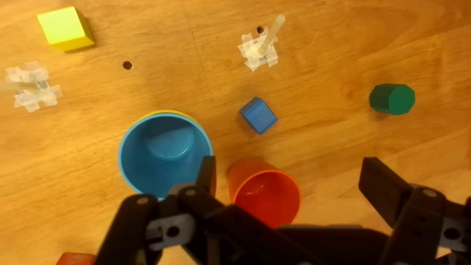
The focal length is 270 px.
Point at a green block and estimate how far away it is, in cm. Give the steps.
Position in the image: (391, 96)
Endpoints: (392, 84), (392, 114)
Size in the image = 114 - 84 = 30 px
Physical size ~ 3.8 cm
Distance from the camera = focal length * physical size / size in the image = 270 * 3.8 / 30 = 34.2 cm
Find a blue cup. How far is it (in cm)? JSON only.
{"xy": [166, 144], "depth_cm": 31.5}
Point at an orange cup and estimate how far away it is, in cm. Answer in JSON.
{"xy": [264, 188], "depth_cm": 36.4}
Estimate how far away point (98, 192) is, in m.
0.33
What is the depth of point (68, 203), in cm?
32.2
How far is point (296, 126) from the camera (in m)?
0.36
